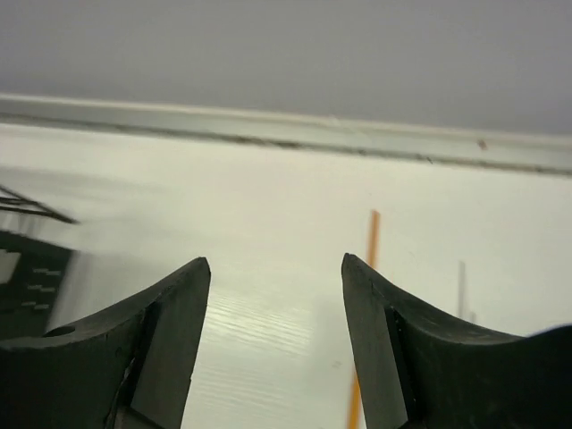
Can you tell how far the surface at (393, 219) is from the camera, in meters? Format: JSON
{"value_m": 0.317}
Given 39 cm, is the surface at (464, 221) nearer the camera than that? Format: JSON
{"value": true}
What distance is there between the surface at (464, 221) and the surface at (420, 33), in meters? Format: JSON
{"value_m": 0.156}
